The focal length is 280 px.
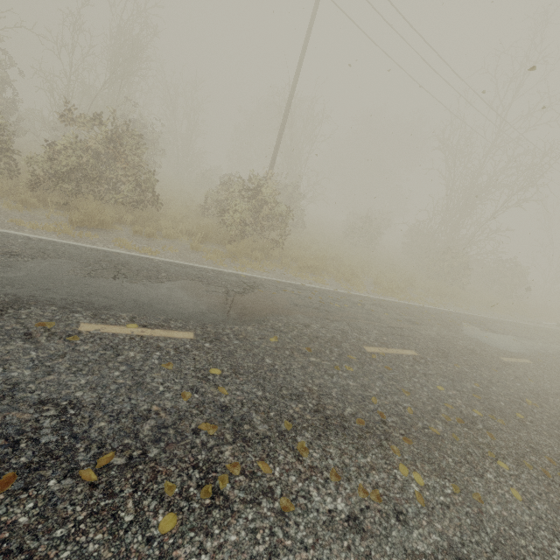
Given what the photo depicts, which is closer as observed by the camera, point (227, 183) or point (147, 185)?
point (147, 185)

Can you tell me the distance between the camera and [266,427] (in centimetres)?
324

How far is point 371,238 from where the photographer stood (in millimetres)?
22641

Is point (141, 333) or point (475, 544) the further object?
point (141, 333)

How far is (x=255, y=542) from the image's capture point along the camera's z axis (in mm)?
2229

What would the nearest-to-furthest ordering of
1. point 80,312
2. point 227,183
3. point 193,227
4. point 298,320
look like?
point 80,312
point 298,320
point 193,227
point 227,183

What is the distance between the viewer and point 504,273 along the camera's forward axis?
20.2 meters

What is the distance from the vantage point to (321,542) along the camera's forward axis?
7.78 feet

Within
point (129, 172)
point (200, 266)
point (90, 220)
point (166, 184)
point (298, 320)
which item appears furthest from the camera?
point (166, 184)

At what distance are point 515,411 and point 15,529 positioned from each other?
7285mm

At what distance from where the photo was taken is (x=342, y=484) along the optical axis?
2908 millimetres

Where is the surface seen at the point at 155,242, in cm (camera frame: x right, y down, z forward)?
(-394, -117, 884)

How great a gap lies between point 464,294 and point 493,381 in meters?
11.2

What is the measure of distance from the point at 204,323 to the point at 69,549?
10.3 ft

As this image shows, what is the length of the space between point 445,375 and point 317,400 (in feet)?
11.6

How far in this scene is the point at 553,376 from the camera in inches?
310

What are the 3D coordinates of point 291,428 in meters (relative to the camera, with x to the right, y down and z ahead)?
(0.14, 1.77, 3.34)

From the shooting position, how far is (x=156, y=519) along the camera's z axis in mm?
2156

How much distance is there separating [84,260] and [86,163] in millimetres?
6056

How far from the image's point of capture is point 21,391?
2715 millimetres

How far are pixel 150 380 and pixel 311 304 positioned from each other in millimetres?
4708

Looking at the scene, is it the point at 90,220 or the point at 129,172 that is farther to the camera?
the point at 129,172

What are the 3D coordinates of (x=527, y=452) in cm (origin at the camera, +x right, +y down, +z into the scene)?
(386, 270, 437)
